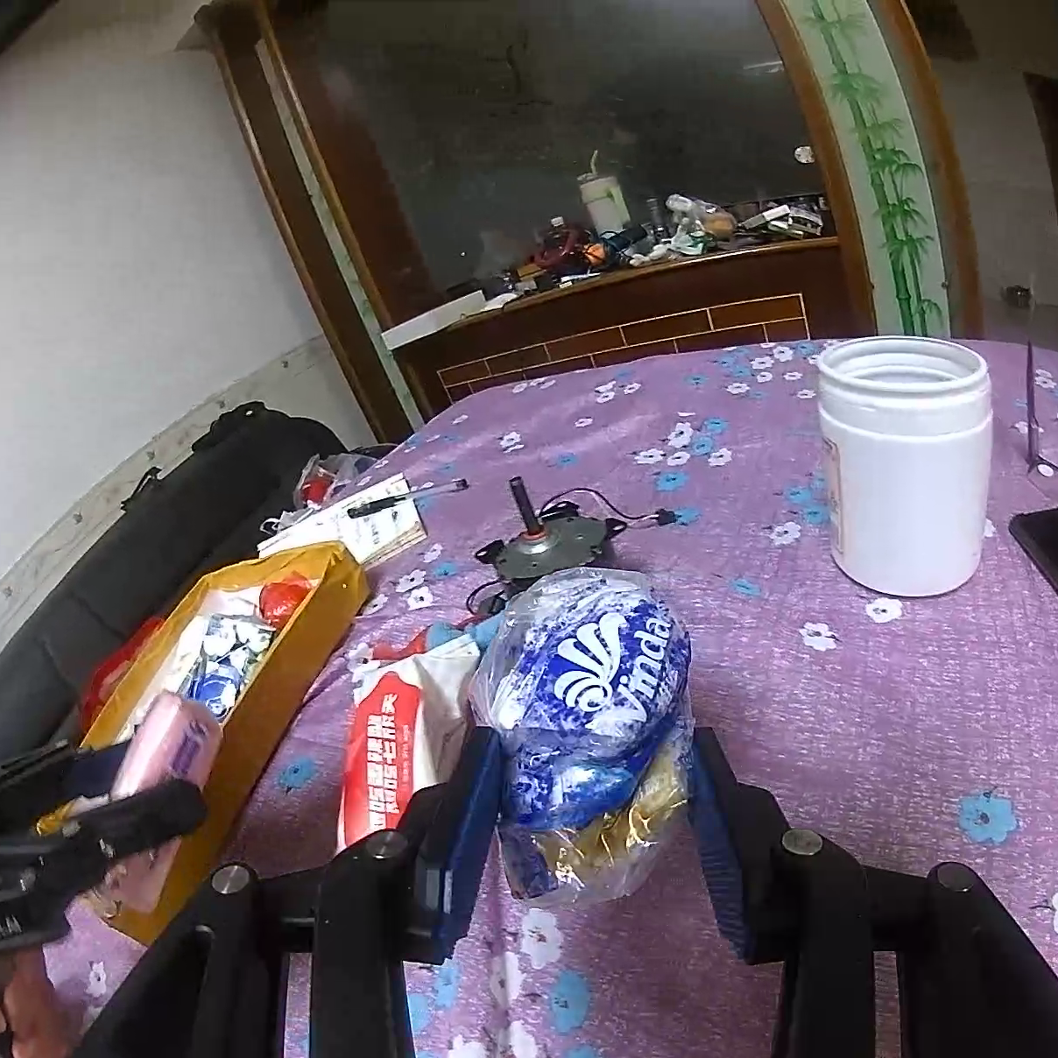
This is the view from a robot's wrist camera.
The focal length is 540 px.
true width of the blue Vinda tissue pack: 4.3 cm
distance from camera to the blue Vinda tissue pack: 11.3 cm
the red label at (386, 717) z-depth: 20.6 cm
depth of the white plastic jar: 17.2 cm
